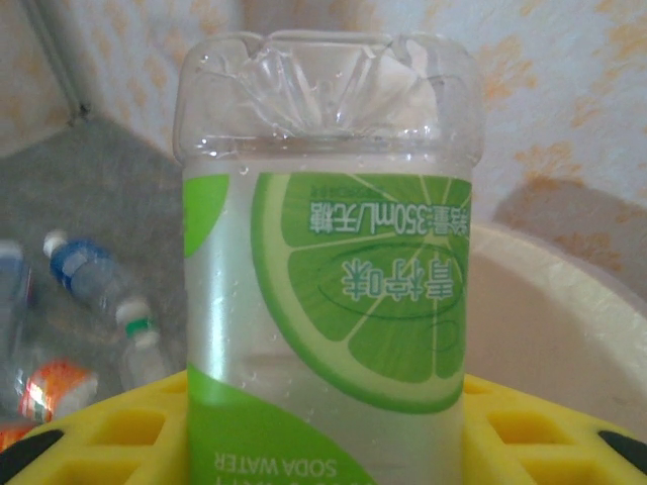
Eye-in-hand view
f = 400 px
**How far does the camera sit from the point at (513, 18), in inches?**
12 in

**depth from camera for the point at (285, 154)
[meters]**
0.06 m

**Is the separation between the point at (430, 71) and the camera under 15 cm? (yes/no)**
Yes

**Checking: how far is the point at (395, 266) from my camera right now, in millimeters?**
61 mm

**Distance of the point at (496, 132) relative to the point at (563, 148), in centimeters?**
6 cm

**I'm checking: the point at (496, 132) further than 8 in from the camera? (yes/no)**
Yes

